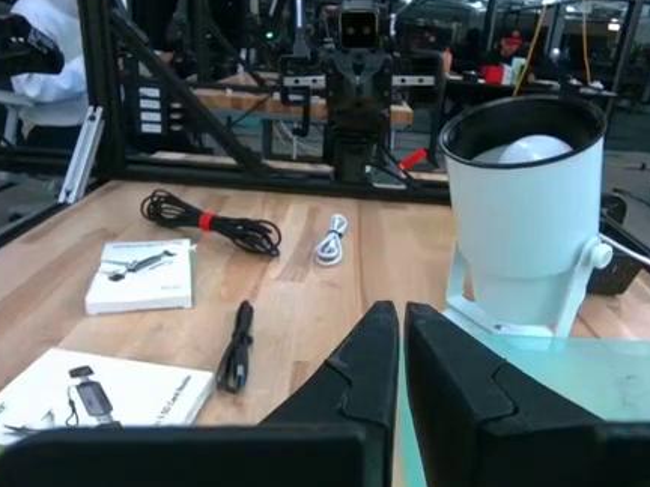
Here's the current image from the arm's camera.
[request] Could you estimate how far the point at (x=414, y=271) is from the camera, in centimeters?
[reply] The depth is 53 cm.
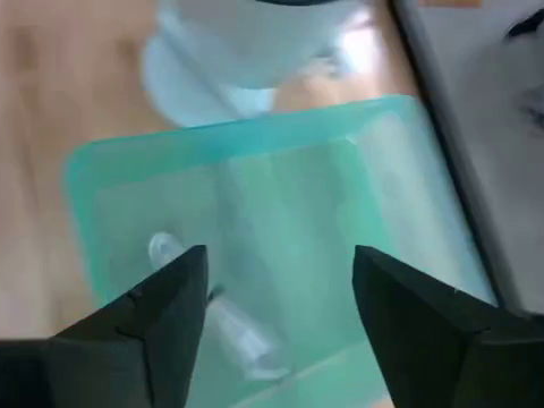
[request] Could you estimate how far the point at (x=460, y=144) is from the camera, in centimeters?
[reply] The depth is 37 cm.
